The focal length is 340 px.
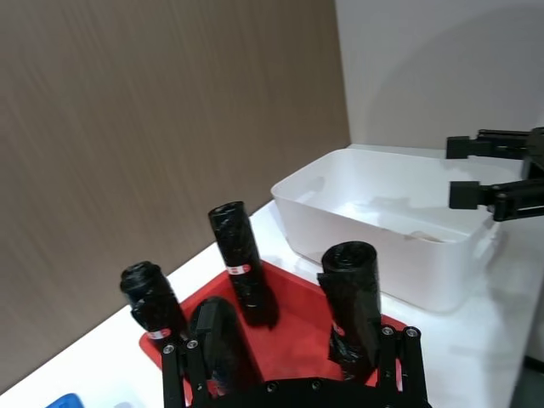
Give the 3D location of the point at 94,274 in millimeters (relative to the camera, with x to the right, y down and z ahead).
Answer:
(-265, 111, 493)

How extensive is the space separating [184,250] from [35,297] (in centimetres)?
23.0

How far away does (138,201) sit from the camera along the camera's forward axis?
52.5 centimetres

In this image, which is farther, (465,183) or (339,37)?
(339,37)

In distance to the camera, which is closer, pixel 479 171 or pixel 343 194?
pixel 479 171

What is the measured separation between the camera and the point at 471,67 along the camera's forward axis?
0.670 meters

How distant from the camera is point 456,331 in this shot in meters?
0.372

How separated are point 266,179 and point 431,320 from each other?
43.5 cm

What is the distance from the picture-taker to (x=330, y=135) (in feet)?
2.865

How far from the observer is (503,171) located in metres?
0.443

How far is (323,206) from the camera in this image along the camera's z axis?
623mm

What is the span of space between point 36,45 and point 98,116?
0.103 metres

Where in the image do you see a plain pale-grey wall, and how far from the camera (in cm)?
[442,68], 70.5 cm

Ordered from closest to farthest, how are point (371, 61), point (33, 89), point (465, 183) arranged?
point (465, 183) → point (33, 89) → point (371, 61)

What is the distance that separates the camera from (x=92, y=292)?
49.4cm

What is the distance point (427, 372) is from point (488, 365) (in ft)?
0.196

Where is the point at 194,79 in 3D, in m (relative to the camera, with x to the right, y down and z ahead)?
(-0.134, -0.203, 0.562)

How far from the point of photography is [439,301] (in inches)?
15.00
